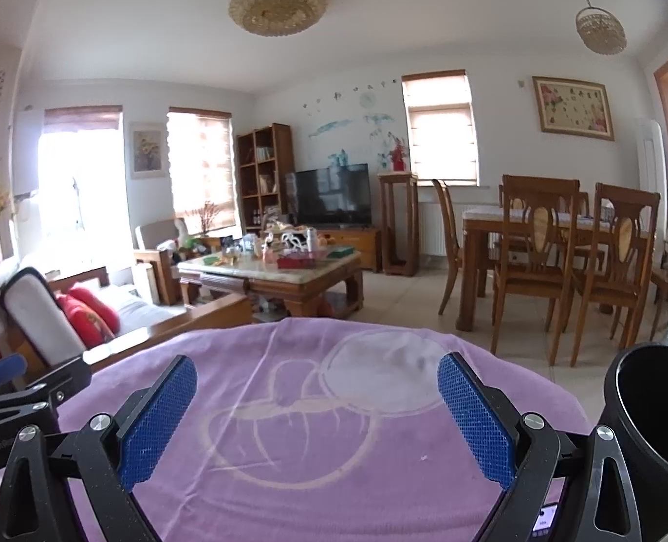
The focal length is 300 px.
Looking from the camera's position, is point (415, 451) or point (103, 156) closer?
point (415, 451)

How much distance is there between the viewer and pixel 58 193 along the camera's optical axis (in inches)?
85.91

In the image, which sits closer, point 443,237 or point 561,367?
point 561,367

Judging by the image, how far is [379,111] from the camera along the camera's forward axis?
3559mm

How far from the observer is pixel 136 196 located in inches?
121.10

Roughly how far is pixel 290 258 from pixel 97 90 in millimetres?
3347

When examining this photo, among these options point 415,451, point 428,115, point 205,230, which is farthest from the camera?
point 205,230

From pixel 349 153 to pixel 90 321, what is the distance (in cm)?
372.6

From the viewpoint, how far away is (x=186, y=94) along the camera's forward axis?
346.5 centimetres

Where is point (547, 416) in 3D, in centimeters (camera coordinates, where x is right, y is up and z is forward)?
(20.0, -13.0, 20.2)

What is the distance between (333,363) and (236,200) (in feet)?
15.134

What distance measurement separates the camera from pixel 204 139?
3.880 metres

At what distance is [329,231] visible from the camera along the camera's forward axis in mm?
3759

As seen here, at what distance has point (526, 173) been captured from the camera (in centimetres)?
285.5

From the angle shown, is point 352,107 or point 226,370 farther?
point 352,107

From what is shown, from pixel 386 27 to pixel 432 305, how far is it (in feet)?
10.038

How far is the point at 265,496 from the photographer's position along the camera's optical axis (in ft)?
0.558

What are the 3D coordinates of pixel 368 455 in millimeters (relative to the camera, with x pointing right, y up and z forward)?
(31, -148, 212)

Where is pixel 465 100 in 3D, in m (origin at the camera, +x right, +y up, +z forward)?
(1.633, 2.067, 3.023)

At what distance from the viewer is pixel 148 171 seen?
10.445 ft

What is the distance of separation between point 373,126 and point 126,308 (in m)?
3.497

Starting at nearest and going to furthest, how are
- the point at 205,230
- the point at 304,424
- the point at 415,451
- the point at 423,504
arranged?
1. the point at 423,504
2. the point at 415,451
3. the point at 304,424
4. the point at 205,230

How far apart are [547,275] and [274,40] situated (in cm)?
362.8
